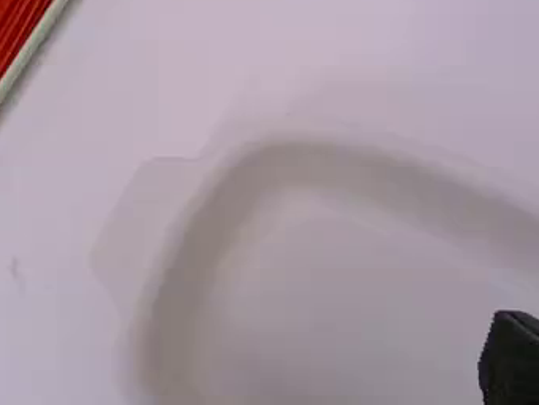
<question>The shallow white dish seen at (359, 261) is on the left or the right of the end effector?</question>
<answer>right</answer>
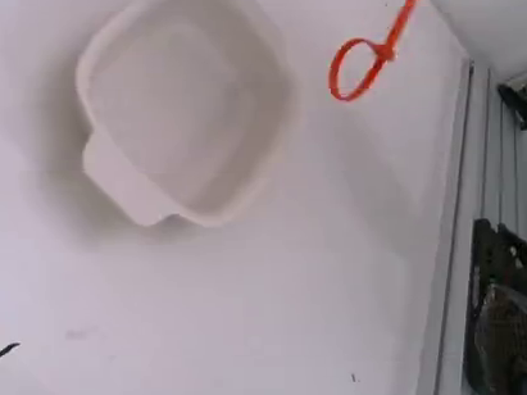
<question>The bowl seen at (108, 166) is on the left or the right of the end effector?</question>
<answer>left</answer>
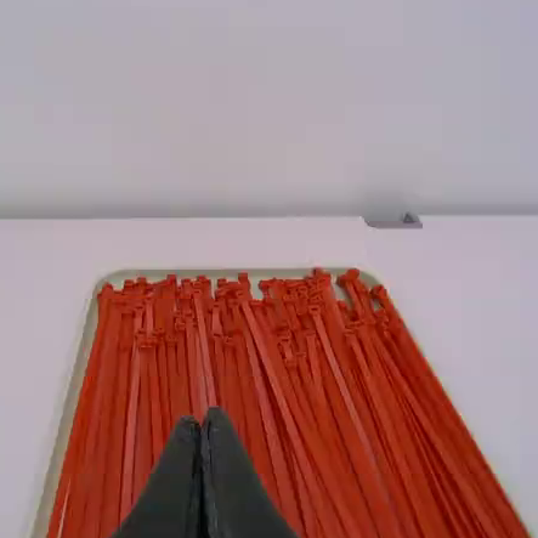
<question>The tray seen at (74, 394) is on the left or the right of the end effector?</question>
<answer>left</answer>
